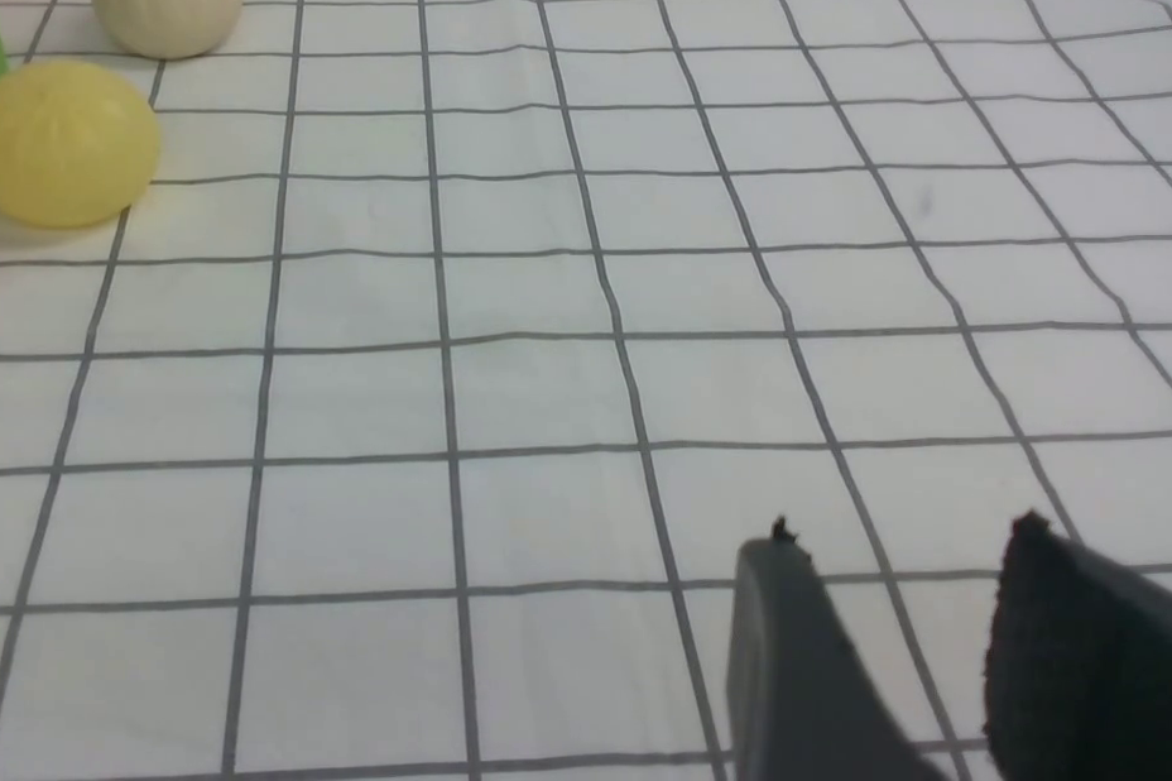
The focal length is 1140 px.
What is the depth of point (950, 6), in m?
0.454
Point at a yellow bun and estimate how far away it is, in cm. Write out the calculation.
Position in the image: (66, 125)
Edge pixels: (63, 61), (63, 228)
Apparent size = 228 - 61 = 167 px
Real size: about 4.9 cm
Depth = focal length * real size / apparent size = 1140 * 4.9 / 167 = 33.4 cm
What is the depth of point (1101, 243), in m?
0.346
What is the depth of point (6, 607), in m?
0.249
